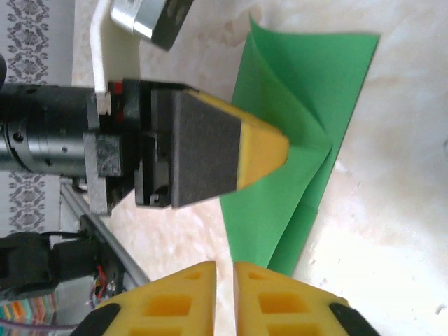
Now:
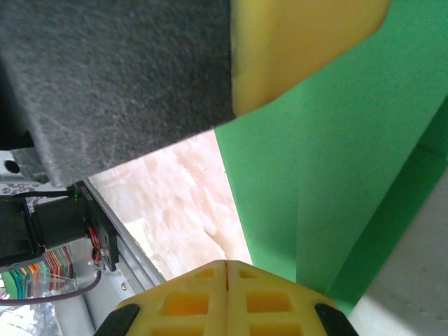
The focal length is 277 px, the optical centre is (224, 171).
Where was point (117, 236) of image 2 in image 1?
[125, 272]
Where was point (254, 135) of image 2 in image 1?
[241, 197]
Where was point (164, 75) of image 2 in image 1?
[218, 178]
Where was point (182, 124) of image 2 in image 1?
[220, 191]
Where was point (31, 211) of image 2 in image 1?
[51, 248]
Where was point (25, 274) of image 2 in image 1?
[8, 320]
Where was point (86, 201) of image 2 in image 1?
[98, 243]
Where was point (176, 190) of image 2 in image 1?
[188, 230]
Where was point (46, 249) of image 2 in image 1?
[59, 282]
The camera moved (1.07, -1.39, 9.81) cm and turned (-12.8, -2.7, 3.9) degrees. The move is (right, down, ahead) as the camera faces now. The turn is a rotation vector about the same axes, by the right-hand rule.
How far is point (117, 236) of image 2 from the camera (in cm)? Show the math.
Match in image 1: (125, 272)
Lens distortion: small
Corrected for the turn = (125, 272) rotated by (12.8, 2.7, -3.9) degrees = (149, 211)
Shift in x = 149 − 117 = 32 px
Pixels from centre = 149 − 224 = -75 px
Depth = (focal length × move right − pixels from centre × move ahead) / shift = (277 × 1.07 − (-75) × 9.81) / 32 = (296.39 − (-735.75)) / 32 = 1032.14 / 32 = 32.3 cm
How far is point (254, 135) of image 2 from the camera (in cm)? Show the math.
Match in image 1: (241, 197)
Lens distortion: small
Corrected for the turn = (241, 197) rotated by (12.8, 2.7, -3.9) degrees = (254, 133)
Shift in y = 133 − 135 = -2 px, too small to triangulate
Depth ≈ 9.8 cm
